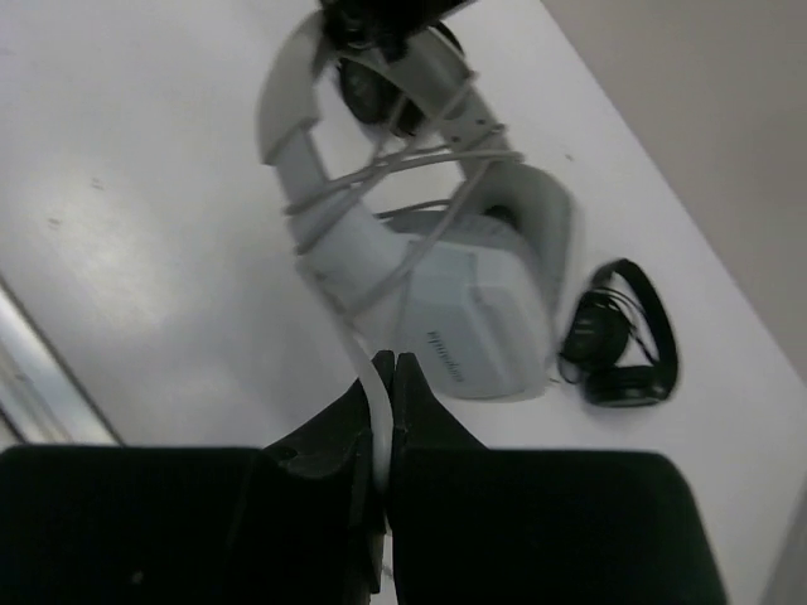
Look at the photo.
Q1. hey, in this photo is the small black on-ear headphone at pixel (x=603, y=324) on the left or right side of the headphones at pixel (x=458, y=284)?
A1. Right.

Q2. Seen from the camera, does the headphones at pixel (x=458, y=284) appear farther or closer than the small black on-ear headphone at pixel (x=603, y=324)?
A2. Closer.

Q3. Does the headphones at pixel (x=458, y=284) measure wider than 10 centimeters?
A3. Yes.

